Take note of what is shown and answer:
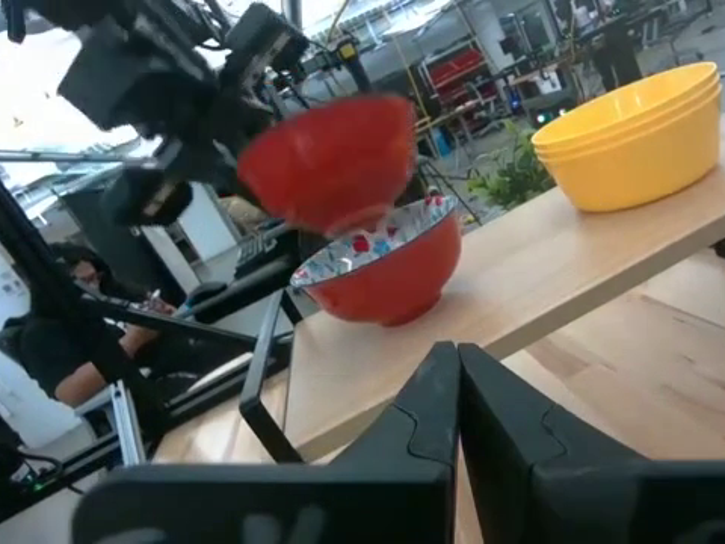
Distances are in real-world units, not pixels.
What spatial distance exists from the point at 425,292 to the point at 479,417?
0.215m

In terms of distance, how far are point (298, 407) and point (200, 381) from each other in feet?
2.026

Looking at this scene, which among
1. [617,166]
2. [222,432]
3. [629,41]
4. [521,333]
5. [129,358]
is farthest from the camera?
[629,41]

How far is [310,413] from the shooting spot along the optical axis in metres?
0.271

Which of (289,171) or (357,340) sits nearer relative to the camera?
(289,171)

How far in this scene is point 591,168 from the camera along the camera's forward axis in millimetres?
292

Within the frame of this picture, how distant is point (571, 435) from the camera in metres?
0.062

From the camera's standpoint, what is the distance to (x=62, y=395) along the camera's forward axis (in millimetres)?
1651

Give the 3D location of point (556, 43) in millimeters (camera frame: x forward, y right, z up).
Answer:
(3488, 1432, 1688)

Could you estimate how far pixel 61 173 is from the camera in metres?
3.569

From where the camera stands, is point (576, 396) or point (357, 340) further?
point (576, 396)

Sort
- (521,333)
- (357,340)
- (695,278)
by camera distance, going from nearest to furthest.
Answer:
(521,333), (357,340), (695,278)

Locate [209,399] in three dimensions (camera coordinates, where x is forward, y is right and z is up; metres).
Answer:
(0.781, -0.235, -0.197)

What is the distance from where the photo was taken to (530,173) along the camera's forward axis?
68.7cm

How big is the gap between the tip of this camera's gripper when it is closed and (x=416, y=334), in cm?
18.8

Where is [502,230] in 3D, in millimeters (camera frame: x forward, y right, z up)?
(392, 114, 34)

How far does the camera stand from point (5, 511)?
0.783 meters

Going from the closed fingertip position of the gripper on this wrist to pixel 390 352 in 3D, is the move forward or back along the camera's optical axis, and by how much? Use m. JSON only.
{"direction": "forward", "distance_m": 0.183}

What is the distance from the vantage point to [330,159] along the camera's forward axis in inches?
11.17

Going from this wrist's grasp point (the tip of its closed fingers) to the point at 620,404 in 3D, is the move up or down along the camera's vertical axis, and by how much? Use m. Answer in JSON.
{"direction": "down", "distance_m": 0.083}

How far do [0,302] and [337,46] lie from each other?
321.5 centimetres

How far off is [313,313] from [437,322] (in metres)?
0.172

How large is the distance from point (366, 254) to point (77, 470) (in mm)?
700

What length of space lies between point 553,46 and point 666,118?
3808mm

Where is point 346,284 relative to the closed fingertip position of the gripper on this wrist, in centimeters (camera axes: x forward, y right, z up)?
(16.8, -2.9, 1.2)

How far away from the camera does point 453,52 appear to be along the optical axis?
3.621m

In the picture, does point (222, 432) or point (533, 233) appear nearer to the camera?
point (533, 233)
